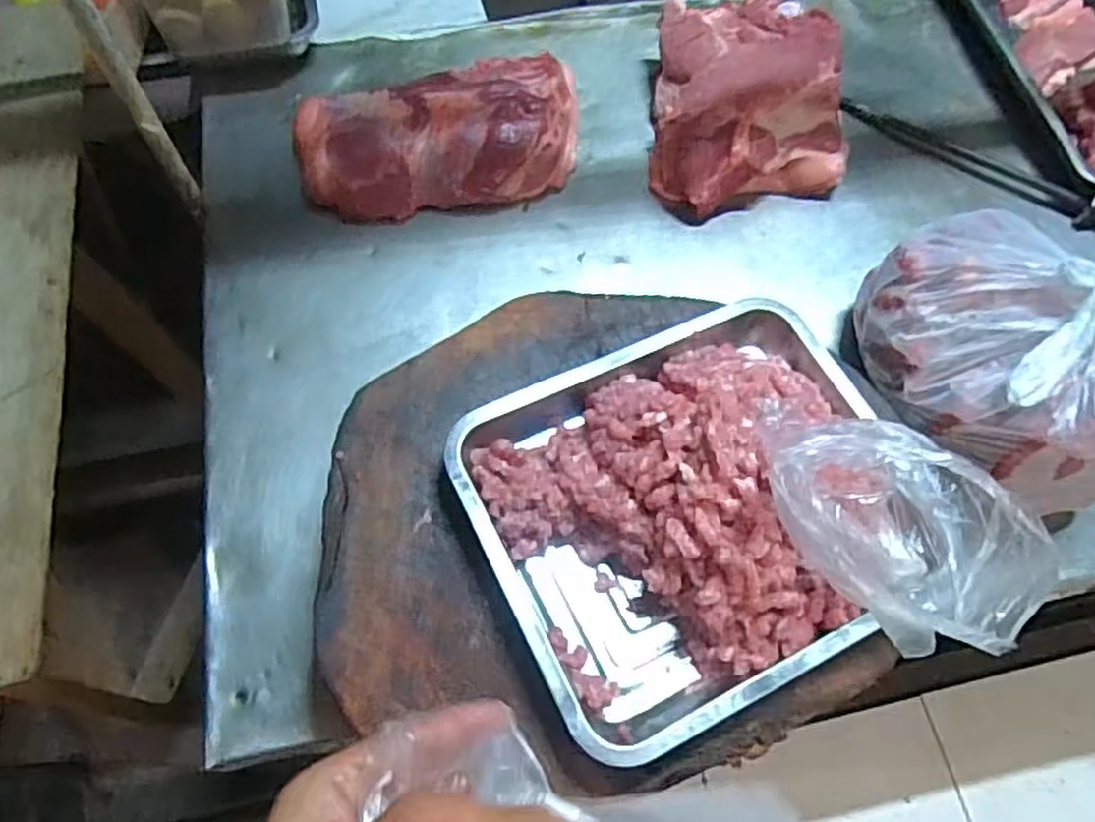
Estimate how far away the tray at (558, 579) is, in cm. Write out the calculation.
Edge pixels: (501, 591), (875, 414)
Real size ≈ 28.3 cm
Size in pixels = sqrt((875 - 501)^2 + (591 - 414)^2) = 414 px
Focal length ≈ 730 px
Depth = focal length * real size / size in pixels = 730 * 28.3 / 414 = 49.9 cm
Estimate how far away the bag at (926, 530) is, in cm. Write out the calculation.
Edge pixels: (764, 404), (1016, 643)
Real size ≈ 21.0 cm
Size in pixels = sqrt((1016 - 764)^2 + (643 - 404)^2) = 347 px
Depth = focal length * real size / size in pixels = 730 * 21.0 / 347 = 44.2 cm
